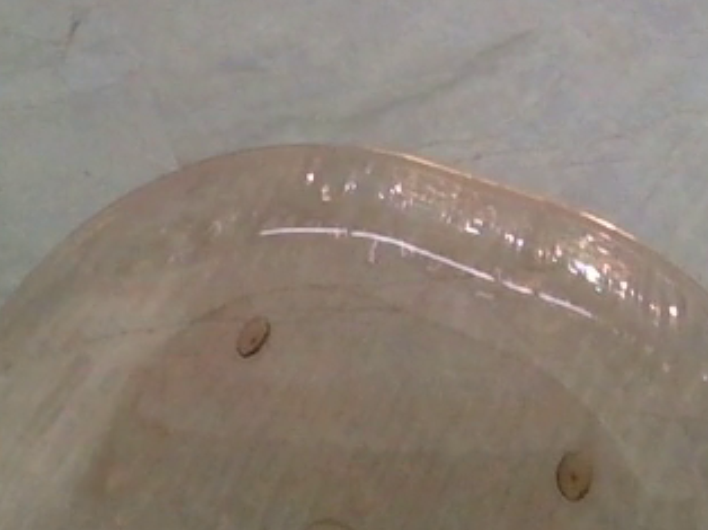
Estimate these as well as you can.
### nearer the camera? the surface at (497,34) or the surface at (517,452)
the surface at (517,452)

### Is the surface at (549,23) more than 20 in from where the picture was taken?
nope

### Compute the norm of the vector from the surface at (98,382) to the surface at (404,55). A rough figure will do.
4 in

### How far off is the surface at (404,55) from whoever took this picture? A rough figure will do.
9 in

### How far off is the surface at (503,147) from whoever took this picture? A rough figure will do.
8 in

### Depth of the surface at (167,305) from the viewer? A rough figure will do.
7 in

